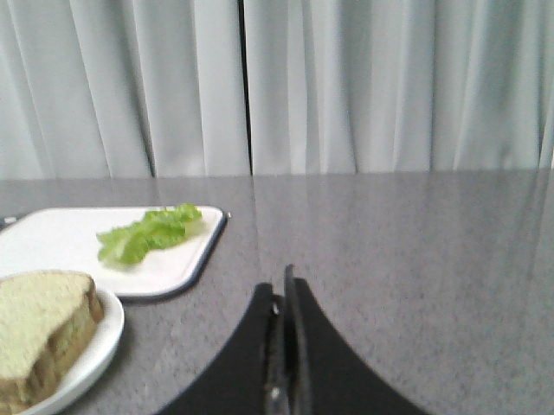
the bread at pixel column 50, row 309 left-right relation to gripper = left
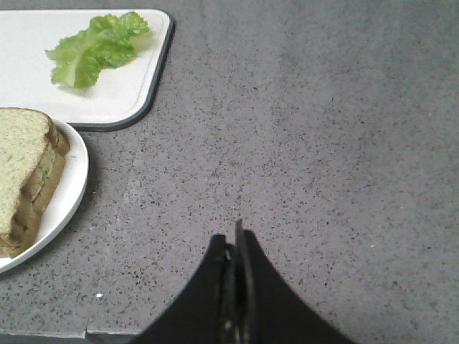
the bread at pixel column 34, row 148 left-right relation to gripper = left
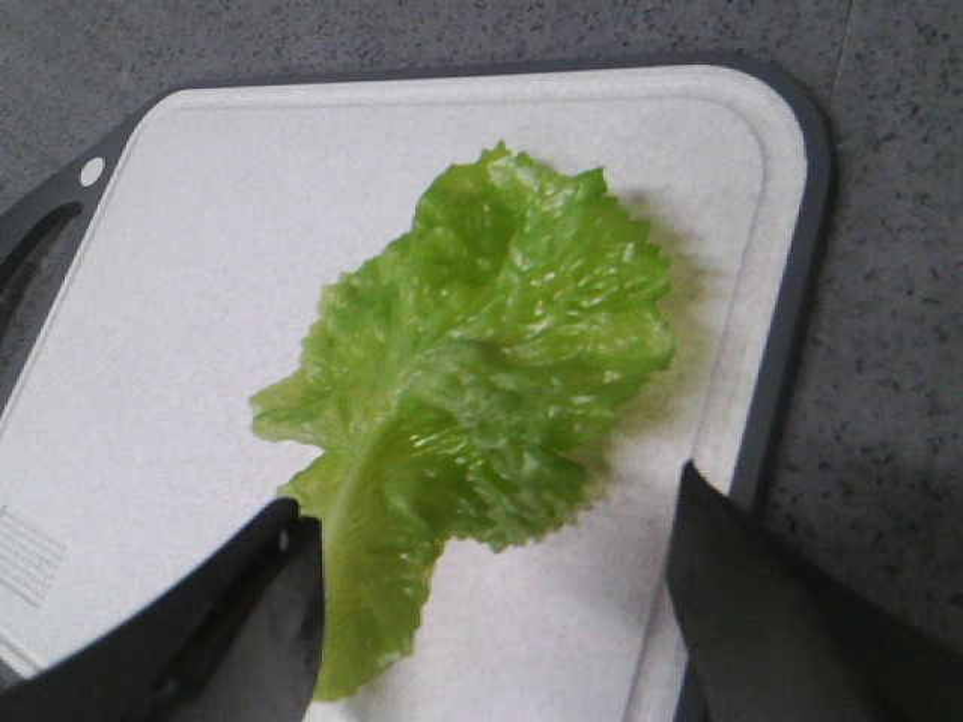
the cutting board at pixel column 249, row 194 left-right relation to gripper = left
